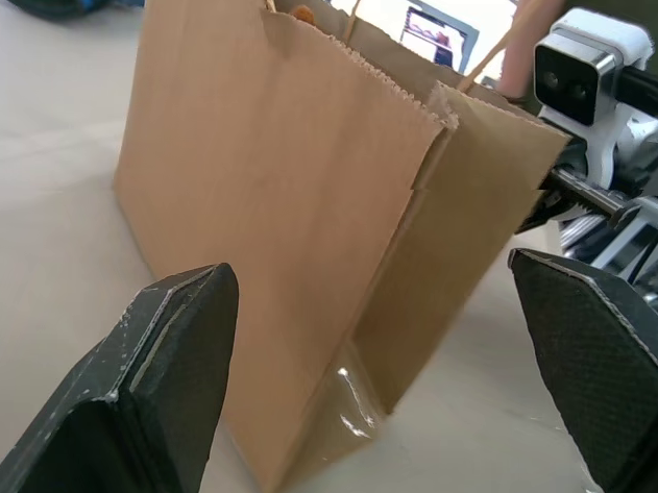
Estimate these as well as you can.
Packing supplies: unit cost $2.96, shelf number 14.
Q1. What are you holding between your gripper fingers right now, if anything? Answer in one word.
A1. Nothing

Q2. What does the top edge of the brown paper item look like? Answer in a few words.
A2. Jagged, zigzag-cut edge

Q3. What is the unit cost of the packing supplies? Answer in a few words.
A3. $2.96

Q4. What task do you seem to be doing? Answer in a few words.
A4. Handling a paper bag

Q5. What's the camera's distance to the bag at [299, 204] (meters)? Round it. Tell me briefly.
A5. From the viewpoint of this photo, the bag at [299, 204] is 0.12 metres away.

